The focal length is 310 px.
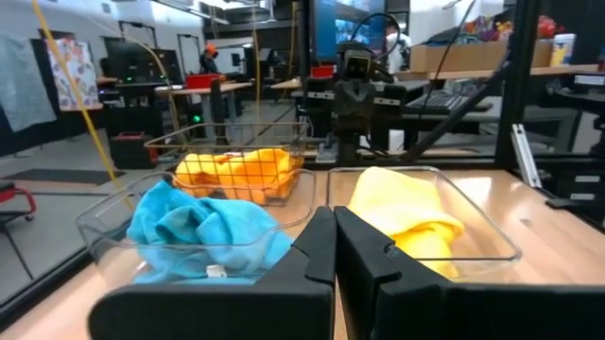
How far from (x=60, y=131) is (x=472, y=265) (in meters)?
6.54

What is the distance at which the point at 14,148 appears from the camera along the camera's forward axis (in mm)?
4414

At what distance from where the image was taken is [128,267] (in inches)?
13.29

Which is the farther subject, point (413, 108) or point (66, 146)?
point (66, 146)

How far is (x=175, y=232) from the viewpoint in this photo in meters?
0.35

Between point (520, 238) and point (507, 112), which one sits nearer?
point (520, 238)

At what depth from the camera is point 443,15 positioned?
15.481ft

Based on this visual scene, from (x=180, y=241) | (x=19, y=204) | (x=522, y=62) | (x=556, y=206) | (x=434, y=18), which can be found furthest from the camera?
(x=434, y=18)

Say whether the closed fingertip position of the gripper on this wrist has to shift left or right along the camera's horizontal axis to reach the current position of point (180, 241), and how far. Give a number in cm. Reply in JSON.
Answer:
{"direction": "left", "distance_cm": 15.4}

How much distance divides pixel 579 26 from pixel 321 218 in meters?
3.18

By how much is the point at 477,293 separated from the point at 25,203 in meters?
3.54

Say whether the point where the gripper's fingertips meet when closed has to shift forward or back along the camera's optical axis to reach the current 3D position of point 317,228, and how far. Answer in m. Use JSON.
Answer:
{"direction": "back", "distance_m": 0.022}

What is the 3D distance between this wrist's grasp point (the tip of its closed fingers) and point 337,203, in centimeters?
47.8

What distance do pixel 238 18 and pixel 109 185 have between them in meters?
3.80

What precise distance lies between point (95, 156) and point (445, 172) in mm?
4897

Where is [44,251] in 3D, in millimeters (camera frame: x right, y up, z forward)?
(-1723, -522, 2008)

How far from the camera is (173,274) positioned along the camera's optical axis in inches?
13.56

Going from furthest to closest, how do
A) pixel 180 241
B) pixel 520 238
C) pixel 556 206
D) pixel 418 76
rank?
pixel 418 76
pixel 556 206
pixel 520 238
pixel 180 241

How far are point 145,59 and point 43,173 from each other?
1.88m

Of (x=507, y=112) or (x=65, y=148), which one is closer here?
(x=507, y=112)

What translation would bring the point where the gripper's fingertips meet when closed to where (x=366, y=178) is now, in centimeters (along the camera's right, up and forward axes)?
(7.5, 1.2, 31.5)

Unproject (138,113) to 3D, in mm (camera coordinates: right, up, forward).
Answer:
(-2177, 775, 3980)

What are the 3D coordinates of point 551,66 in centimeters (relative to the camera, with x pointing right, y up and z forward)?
(177.9, 76.9, 218.8)

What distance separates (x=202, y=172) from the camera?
59.8cm

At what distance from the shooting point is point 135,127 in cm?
402.3

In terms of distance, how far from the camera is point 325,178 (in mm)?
720

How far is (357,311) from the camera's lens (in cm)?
7.5
